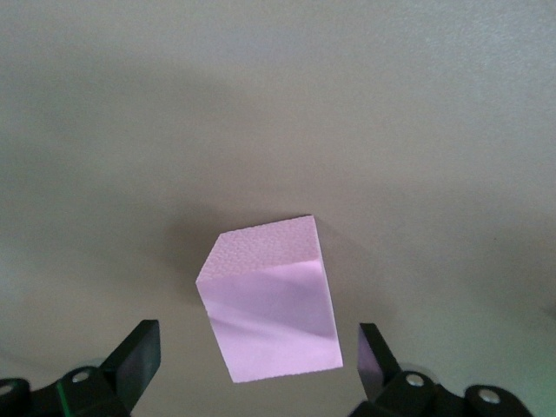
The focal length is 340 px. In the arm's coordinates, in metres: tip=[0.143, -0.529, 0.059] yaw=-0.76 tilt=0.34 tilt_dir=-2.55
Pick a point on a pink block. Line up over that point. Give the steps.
Pink block: pixel (270, 313)
Spot straight below the gripper: (259, 339)
Gap right in the picture ≈ 0.006 m
Gap up in the picture ≈ 0.020 m
Picture right, in the arm's axes = (cos(yaw), sin(yaw)) = (cos(-0.76), sin(-0.76)) = (0.725, -0.689)
Picture up, in the arm's axes = (-sin(yaw), cos(yaw)) = (0.689, 0.725)
Move = gap right * picture right + gap up * picture up = 0.006 * (0.725, -0.689) + 0.020 * (0.689, 0.725) = (0.018, 0.010) m
Target = tip + move = (0.143, -0.529) + (0.018, 0.010) = (0.161, -0.519) m
Length of the move = sqrt(0.018^2 + 0.010^2) = 0.021 m
Lined up before the move (within 0.02 m)? 0.021 >= 0.02, so no
